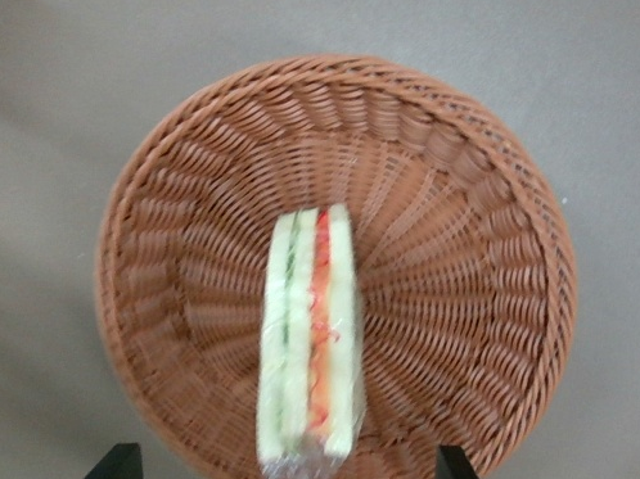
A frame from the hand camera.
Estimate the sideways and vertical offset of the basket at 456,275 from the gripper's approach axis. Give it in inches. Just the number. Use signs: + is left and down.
(-3.8, -1.4)
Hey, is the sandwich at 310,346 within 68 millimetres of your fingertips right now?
no
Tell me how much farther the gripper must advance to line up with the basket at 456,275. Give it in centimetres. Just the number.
17.2
